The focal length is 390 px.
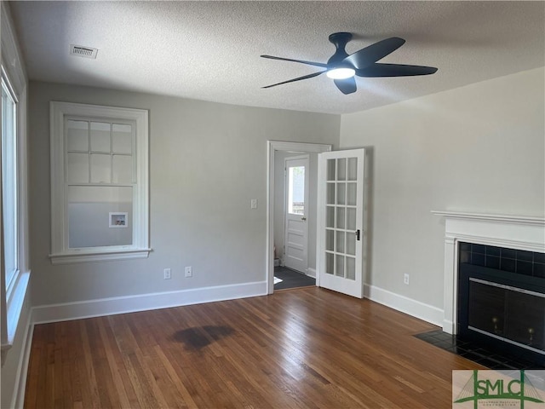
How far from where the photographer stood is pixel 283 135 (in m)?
5.25

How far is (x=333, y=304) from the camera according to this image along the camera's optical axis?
15.9ft

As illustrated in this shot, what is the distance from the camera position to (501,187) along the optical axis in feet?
11.8

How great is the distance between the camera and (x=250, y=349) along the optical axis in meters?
3.48

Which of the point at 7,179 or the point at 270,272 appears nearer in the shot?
the point at 7,179

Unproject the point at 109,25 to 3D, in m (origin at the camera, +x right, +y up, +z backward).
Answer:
(-1.05, 1.15, -2.53)

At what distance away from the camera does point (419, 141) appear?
4.41 metres

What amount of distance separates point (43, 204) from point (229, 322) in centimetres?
225

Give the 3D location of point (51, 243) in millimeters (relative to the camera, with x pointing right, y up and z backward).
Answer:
(-2259, -396, -4023)

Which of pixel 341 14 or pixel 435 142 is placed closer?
pixel 341 14

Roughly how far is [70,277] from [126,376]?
1.64 metres

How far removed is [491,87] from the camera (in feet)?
12.0

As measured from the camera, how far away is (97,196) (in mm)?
4340

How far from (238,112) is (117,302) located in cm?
266

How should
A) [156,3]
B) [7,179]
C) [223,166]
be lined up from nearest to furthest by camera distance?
[156,3] < [7,179] < [223,166]

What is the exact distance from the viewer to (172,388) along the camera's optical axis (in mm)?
2814

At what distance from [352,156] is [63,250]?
3541 mm

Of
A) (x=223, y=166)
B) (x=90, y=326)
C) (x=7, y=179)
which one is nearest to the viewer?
(x=7, y=179)

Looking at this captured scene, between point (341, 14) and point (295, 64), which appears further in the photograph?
point (295, 64)

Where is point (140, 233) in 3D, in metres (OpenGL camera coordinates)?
(-1.50, -0.33, -4.49)

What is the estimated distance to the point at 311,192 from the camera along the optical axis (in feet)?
21.1

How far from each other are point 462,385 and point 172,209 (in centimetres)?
335

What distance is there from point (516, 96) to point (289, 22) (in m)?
2.28
